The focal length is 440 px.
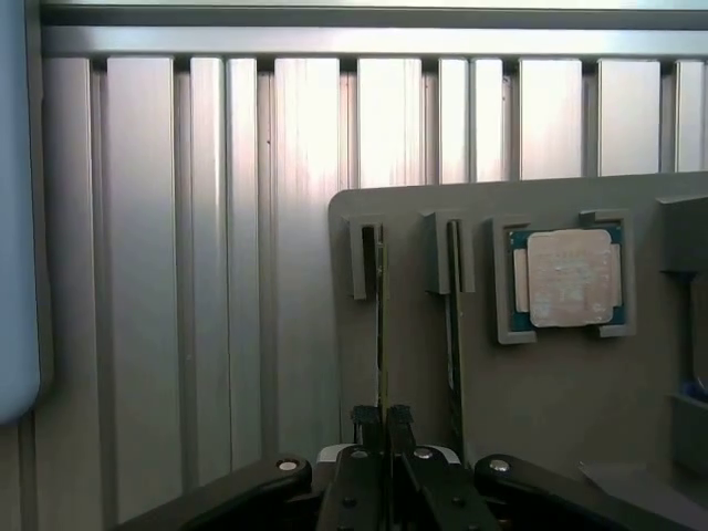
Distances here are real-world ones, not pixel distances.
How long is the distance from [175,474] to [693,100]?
0.32 metres

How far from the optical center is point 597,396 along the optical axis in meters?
0.21

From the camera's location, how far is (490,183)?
8.19 inches

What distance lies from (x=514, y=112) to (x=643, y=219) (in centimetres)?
8.1

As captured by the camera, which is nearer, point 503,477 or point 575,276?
point 503,477

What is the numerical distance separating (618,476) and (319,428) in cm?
14.6

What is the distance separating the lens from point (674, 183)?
21.0cm

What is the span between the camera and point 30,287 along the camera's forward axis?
180mm

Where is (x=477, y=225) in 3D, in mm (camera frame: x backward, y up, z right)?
(-205, 22, 59)

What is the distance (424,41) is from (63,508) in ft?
0.95

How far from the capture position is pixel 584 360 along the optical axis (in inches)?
8.22

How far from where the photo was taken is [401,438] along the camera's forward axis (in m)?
0.12

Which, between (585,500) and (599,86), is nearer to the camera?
(585,500)

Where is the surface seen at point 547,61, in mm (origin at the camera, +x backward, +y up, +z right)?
(-213, 103, 96)

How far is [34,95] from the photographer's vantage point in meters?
0.19

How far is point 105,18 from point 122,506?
0.24 meters

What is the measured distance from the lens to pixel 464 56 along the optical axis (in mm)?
213

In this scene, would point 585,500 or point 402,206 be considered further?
point 402,206

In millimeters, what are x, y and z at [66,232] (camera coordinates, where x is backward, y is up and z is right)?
(-207, 18, -137)

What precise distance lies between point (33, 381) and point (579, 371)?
24.4 cm

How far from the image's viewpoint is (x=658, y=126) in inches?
8.46
